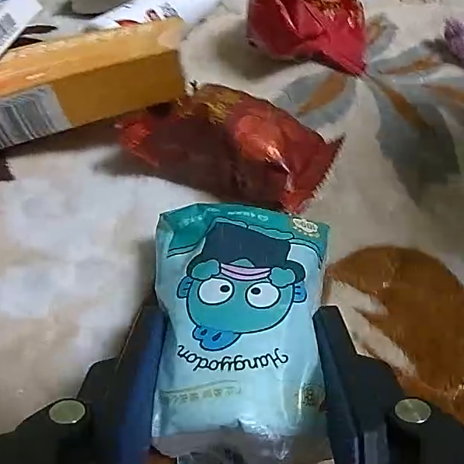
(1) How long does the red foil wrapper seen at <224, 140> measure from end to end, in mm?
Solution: I make the red foil wrapper seen at <224, 140> about 68 mm.
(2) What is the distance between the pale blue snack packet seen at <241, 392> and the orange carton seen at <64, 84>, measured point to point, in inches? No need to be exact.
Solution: ~5 in
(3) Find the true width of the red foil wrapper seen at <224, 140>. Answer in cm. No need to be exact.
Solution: I'd say 4 cm.
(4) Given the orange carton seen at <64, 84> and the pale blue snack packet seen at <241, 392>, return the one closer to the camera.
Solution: The pale blue snack packet is the nearer one.
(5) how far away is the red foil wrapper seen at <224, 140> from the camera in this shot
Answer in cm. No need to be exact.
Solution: 16 cm or so.
